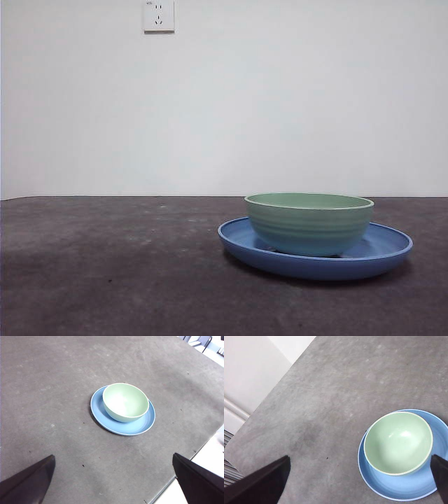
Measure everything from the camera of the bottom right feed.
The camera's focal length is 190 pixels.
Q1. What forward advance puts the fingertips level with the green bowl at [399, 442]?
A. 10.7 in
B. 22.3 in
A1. A

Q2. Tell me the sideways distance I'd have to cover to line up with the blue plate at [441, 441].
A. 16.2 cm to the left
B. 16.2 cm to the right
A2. B

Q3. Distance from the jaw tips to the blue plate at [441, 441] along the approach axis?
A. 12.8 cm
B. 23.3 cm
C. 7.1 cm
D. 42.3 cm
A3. B

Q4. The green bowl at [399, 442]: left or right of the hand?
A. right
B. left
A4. A

